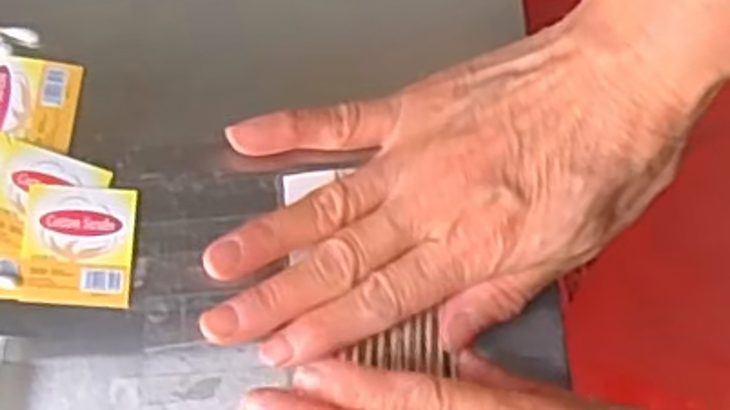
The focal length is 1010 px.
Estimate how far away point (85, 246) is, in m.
0.36
